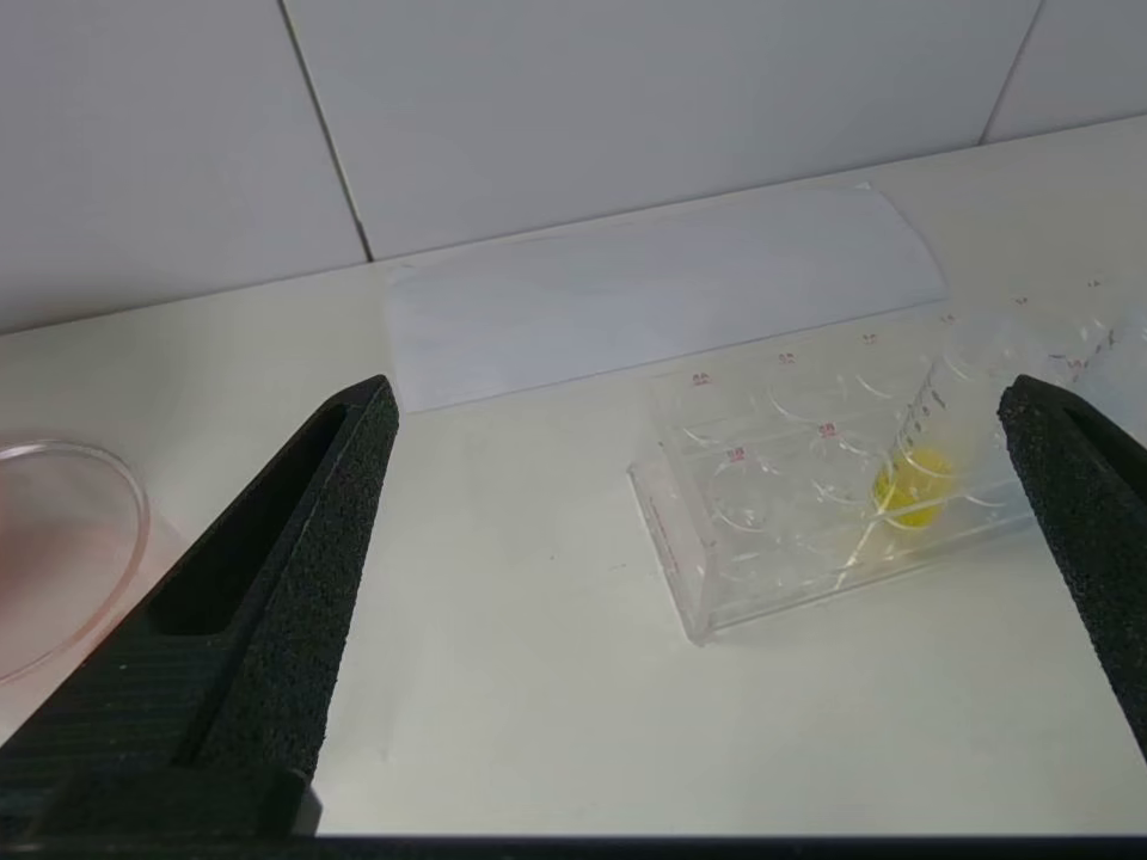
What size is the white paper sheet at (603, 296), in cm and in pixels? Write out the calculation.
Physical size ~ 30.4 cm
Endpoints: (391, 342), (913, 231)
Apparent size = sqrt((913 - 391)**2 + (342 - 231)**2) = 534 px
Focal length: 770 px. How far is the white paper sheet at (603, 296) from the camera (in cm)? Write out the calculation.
Depth = focal length * physical size / apparent size = 770 * 30.4 / 534 = 43.8 cm
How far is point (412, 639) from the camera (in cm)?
31.2
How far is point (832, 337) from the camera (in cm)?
41.0
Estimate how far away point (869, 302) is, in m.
0.422
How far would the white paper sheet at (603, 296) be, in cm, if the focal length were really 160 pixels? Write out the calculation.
Depth = focal length * physical size / apparent size = 160 * 30.4 / 534 = 9.1 cm
